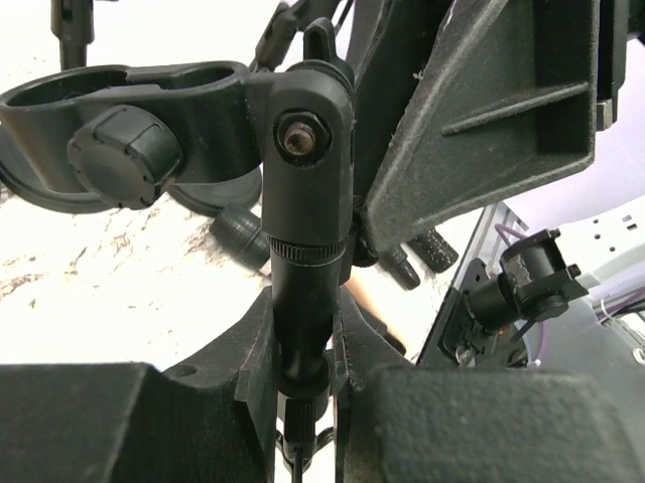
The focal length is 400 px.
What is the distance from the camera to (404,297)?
48.4 centimetres

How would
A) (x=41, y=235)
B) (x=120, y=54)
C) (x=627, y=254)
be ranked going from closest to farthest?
1. (x=41, y=235)
2. (x=627, y=254)
3. (x=120, y=54)

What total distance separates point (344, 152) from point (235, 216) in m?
0.303

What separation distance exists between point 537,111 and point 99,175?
11.8cm

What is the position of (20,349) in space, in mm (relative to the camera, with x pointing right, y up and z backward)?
(-204, -69, -261)

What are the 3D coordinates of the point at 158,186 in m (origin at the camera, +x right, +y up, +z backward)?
(-0.031, 0.011, -0.074)

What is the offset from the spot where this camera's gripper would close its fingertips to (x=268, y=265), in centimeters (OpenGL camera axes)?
(-5.0, 0.0, -24.1)

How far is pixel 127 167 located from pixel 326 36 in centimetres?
4.8

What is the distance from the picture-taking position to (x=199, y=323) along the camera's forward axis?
1.095 feet

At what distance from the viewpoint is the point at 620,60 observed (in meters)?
0.119

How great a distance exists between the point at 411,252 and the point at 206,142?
18.99 inches

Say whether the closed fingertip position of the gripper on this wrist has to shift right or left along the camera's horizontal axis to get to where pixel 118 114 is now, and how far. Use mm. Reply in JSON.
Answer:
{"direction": "left", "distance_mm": 31}

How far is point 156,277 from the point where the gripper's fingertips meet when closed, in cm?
23.1

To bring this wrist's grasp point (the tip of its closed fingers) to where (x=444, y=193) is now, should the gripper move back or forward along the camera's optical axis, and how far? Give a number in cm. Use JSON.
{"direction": "back", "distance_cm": 4.4}

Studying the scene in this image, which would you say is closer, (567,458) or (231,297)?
(567,458)

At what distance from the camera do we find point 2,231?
11.45 inches

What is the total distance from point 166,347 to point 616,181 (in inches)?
28.31

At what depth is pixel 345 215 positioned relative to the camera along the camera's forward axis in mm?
85

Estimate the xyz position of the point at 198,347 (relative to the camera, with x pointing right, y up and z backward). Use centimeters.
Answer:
(-10.5, -8.3, -32.3)

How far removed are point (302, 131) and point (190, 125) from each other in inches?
0.84

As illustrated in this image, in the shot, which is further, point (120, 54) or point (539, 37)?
point (120, 54)

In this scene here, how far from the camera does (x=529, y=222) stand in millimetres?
748

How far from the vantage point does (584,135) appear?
0.116m

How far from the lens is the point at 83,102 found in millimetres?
74

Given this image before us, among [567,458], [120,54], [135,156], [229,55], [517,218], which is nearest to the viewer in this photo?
[567,458]

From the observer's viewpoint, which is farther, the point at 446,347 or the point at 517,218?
the point at 517,218

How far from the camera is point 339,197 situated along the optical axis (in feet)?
0.267
